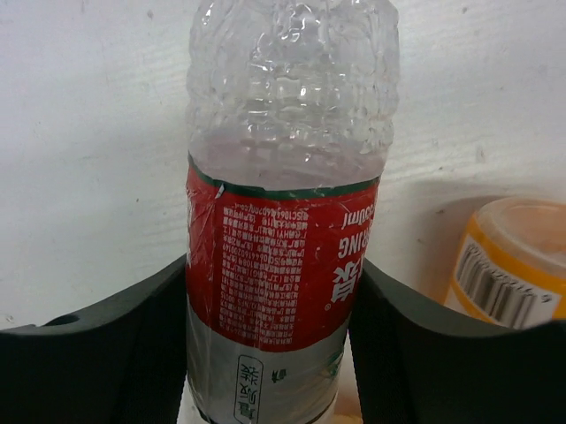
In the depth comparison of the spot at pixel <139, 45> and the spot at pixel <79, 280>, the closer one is the spot at pixel <139, 45>.
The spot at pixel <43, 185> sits 15.3 cm from the camera.
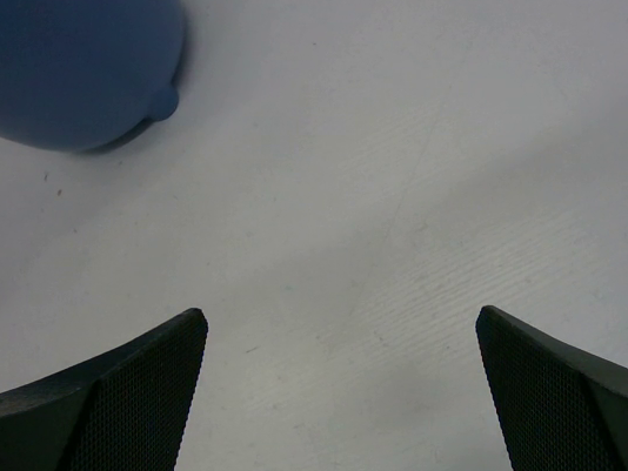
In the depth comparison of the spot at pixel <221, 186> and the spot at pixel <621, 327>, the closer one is the spot at pixel <621, 327>.
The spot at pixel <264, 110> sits 38.6 cm from the camera.
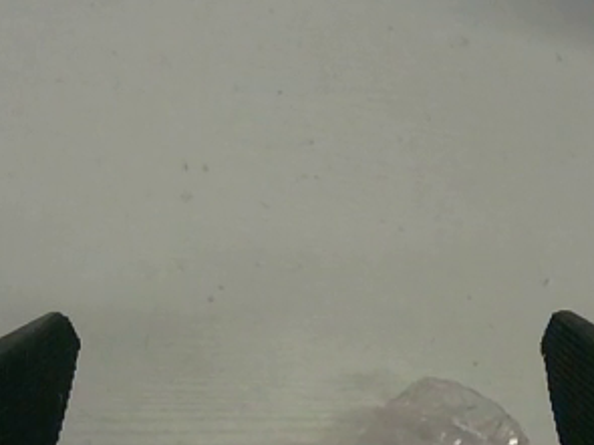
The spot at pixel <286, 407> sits 30.8 cm from the camera.
